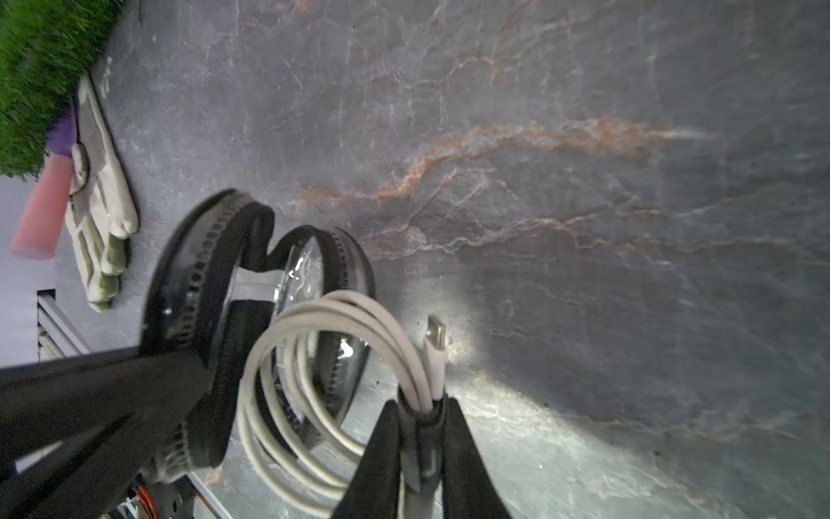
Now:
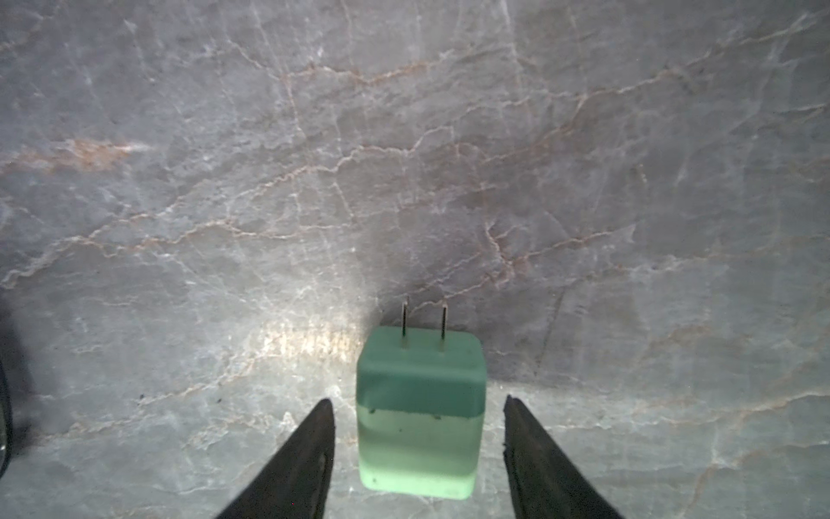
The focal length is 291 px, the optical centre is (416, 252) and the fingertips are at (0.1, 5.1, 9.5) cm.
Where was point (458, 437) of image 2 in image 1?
out of view
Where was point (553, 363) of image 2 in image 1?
out of view
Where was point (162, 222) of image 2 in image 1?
[679, 225]
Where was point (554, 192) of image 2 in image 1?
out of view
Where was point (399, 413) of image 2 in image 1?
out of view
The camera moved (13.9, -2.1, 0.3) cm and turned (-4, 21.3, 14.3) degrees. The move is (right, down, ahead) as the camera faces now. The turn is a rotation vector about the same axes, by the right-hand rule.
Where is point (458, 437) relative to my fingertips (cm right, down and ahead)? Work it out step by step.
Same point in image 1: out of view, so can't triangulate
Depth ~ 9.5 cm
Right of the camera ~ 1.4 cm
Down from the camera ~ 5.7 cm
Offset = (right, down, depth) - fingertips = (1.4, 5.7, 9.5) - (0.1, 5.1, 9.5) = (1.3, 0.6, 0.0) cm
Between the fingers? yes
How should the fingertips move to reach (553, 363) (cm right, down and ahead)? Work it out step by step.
Same point in image 1: out of view, so can't triangulate
Depth ~ 11.4 cm
Right of the camera ~ 5.4 cm
Down from the camera ~ 4.1 cm
Offset = (right, down, depth) - fingertips = (5.4, 4.1, 11.4) - (0.1, 5.1, 9.5) = (5.3, -1.0, 1.9) cm
Between the fingers? no
